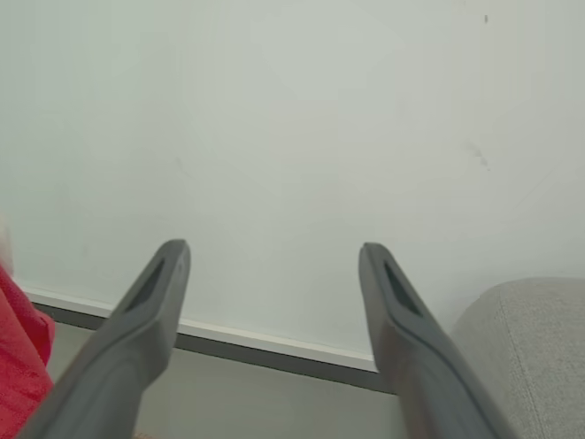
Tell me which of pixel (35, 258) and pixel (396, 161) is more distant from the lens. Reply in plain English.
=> Pixel (35, 258) is further.
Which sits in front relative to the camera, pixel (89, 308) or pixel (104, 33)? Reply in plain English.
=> The nearer one is pixel (104, 33).
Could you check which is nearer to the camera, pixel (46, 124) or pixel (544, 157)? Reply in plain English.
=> Looks like pixel (544, 157).
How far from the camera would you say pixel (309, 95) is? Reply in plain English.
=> Around 58.7 cm.
